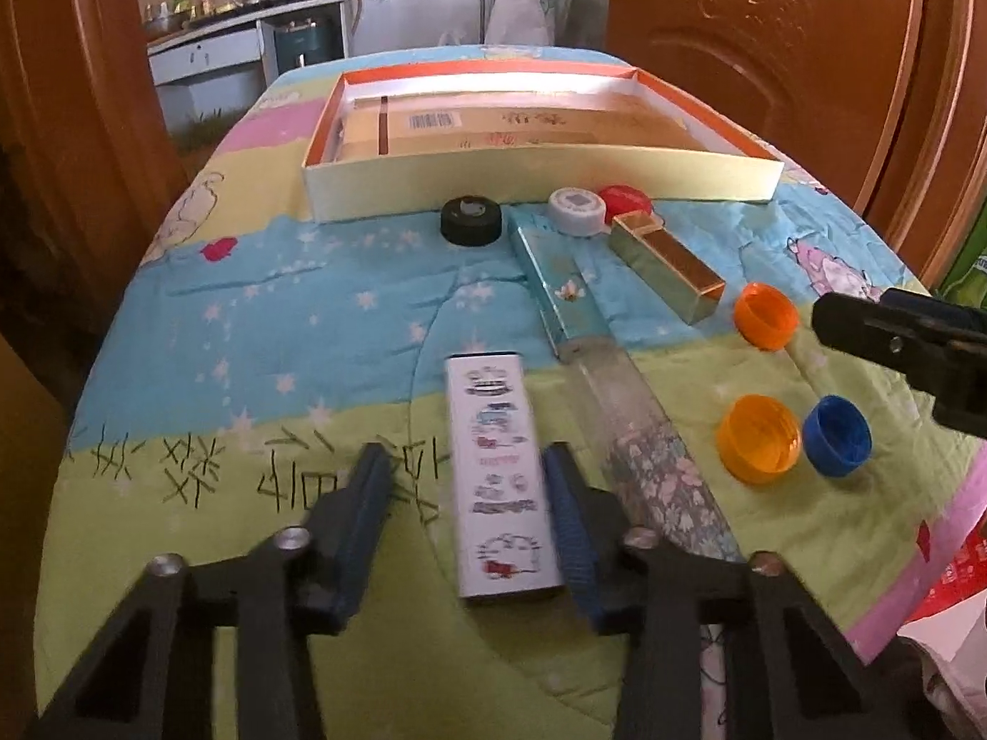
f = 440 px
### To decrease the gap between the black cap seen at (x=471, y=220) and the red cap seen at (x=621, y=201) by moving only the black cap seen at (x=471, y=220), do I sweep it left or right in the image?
Right.

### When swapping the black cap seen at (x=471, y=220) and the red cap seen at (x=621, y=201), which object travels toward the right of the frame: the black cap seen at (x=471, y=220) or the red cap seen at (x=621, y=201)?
The black cap.

